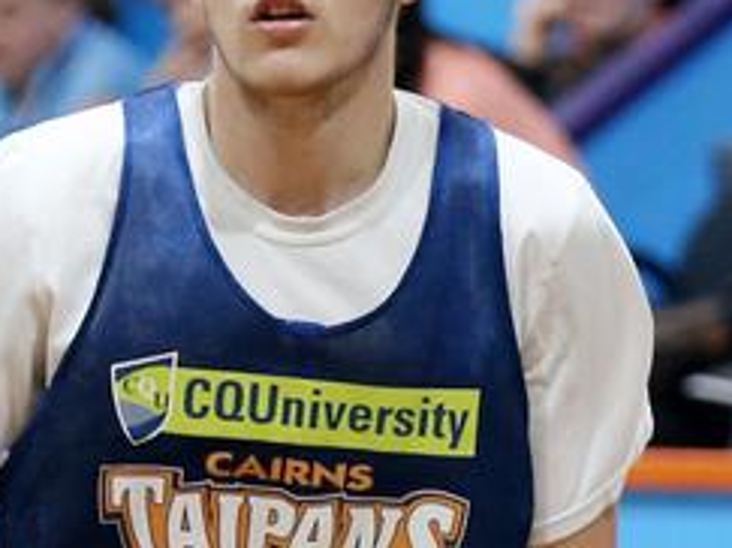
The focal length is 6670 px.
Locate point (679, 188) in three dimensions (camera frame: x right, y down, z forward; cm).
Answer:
(64, -17, 1360)

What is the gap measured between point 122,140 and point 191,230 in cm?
14

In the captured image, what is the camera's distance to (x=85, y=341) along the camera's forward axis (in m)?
6.52

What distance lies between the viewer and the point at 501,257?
21.4ft

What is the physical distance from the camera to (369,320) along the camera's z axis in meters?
6.52

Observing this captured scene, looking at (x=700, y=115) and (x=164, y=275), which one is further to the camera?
(x=700, y=115)

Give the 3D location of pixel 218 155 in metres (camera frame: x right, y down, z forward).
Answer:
(-0.15, -0.12, 6.61)

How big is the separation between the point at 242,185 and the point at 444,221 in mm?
203

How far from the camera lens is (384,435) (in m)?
6.52

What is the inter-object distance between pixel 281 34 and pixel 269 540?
22.0 inches

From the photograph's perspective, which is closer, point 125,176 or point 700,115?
point 125,176

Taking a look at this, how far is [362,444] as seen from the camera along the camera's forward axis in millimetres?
6524

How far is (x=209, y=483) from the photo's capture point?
6.55 meters

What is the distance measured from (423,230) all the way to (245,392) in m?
0.24

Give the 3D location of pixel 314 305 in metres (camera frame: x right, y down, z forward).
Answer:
(-0.05, 0.03, 6.52)

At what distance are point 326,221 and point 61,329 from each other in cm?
28

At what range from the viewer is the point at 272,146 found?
21.4 ft

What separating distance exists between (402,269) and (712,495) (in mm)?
2959

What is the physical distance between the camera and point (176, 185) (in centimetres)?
657

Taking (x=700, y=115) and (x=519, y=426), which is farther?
(x=700, y=115)

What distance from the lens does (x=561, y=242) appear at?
21.3 ft
